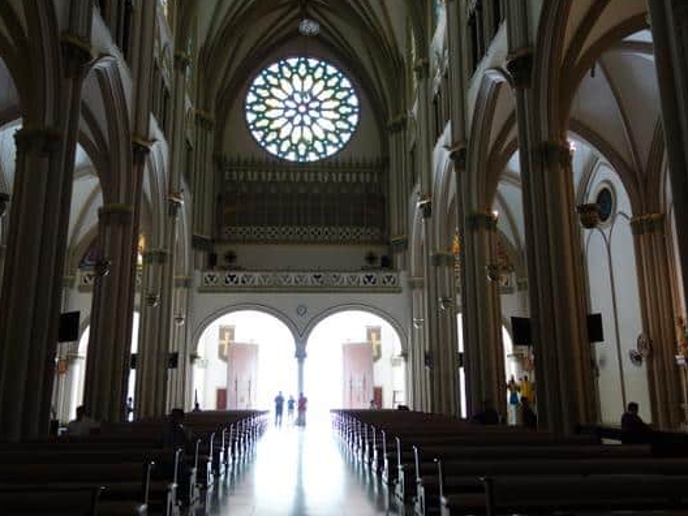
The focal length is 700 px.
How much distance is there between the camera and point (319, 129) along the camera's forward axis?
35.7 m

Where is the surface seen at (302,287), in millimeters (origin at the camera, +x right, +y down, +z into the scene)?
(-1787, 1276, 30596)

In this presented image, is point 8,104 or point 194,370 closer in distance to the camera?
point 8,104

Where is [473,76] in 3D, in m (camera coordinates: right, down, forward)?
(3.37, -4.72, 18.19)

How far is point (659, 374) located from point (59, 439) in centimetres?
1616

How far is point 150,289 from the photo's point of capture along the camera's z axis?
22.4m

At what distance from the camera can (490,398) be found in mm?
16500

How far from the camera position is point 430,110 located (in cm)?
2450

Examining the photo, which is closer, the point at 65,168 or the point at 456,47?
the point at 65,168

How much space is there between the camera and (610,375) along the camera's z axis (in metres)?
23.1

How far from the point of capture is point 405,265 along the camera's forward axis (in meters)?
31.1

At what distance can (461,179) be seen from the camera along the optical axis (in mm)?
18206

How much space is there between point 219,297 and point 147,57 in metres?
13.7

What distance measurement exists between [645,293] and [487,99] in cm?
779

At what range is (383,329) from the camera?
127ft

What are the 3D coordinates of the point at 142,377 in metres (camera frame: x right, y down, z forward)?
(-5.94, 3.52, 20.77)

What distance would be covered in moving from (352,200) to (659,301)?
17.2 m

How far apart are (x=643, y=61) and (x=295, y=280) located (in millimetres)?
17128

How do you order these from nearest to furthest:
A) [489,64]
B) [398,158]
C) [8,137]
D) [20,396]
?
[20,396] → [489,64] → [8,137] → [398,158]

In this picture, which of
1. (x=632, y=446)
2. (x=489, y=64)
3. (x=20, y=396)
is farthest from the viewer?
(x=489, y=64)

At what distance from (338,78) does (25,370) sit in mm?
28138

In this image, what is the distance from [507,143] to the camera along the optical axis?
773 inches

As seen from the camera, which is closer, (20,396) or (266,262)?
(20,396)
